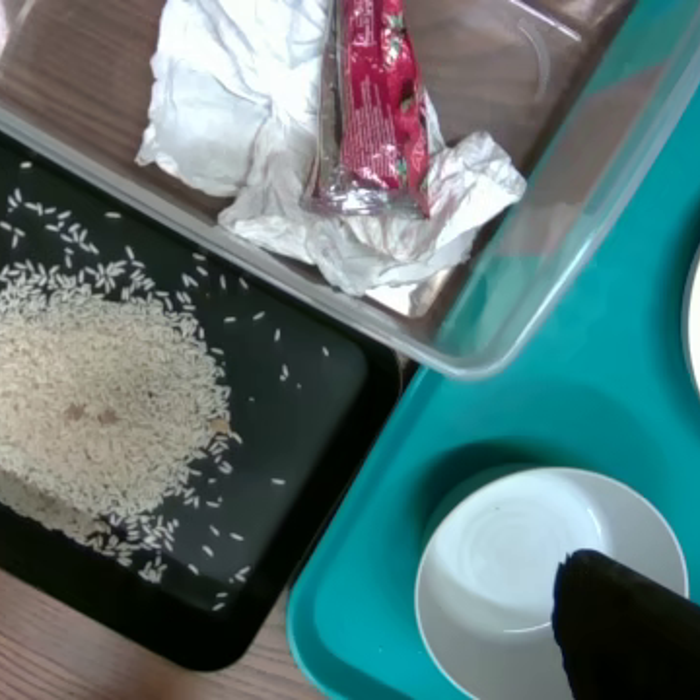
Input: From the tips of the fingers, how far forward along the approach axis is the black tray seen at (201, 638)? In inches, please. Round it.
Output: Close to 6 in.
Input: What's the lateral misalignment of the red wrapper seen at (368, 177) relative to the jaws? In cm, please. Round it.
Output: Best guess: 5 cm to the right.
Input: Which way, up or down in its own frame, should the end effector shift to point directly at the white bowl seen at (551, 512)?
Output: Move down.
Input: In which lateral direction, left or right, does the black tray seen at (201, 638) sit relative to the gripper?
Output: Confirmed: left.
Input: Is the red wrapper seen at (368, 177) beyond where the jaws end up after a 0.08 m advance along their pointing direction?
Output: Yep
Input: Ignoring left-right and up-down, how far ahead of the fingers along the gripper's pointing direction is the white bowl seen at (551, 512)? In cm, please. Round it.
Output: 18 cm forward.
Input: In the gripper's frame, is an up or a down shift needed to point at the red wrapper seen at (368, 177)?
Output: It's up in the gripper's frame.
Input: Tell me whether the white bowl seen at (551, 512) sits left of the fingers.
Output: Nope
